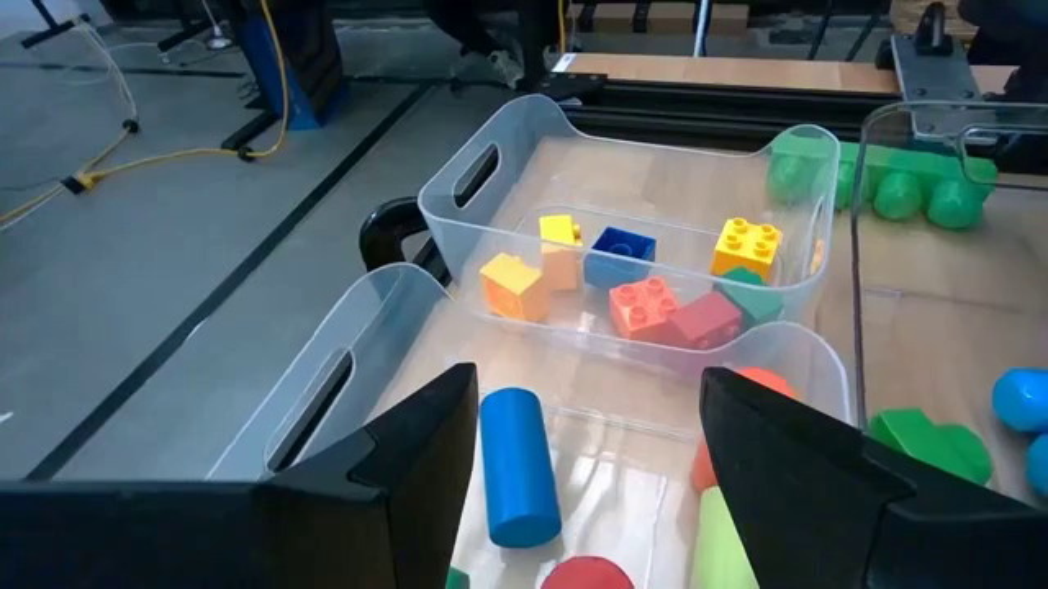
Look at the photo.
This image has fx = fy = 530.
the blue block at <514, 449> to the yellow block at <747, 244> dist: 186 mm
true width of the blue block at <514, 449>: 28 mm
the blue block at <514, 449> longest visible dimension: 67 mm
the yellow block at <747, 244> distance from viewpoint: 310 mm
